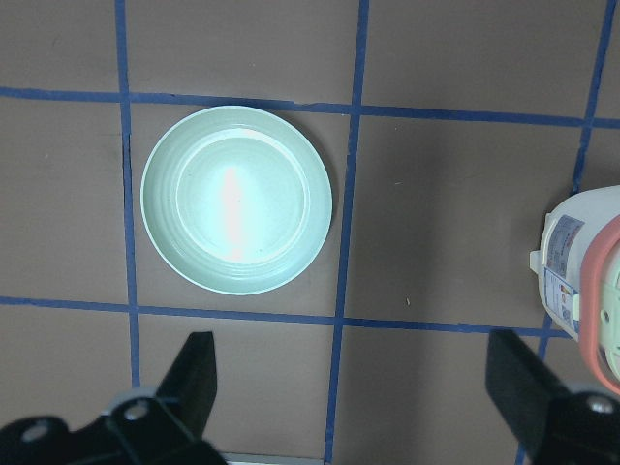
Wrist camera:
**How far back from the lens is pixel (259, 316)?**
20.3 inches.

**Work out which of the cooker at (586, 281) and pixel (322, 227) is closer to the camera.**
The cooker at (586, 281).

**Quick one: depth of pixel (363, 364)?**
20.6 inches.

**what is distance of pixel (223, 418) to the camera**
21.2 inches.

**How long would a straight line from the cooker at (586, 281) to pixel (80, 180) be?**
19.7 inches.

